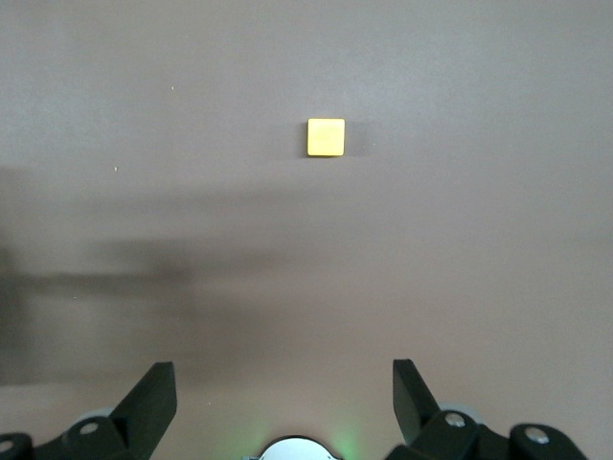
Prompt: does the gripper need to shift left to line up with the yellow block located at (327,131)
Answer yes or no.
Response: No

Prompt: How much more must the gripper move forward for its fingers to be level with the yellow block located at (327,131) (inches)?
Response: Around 14.8 inches

Prompt: How big a vertical shift, in the gripper's frame, aims the gripper at the yellow block located at (327,131) (inches)?
Response: Up 6.2 inches

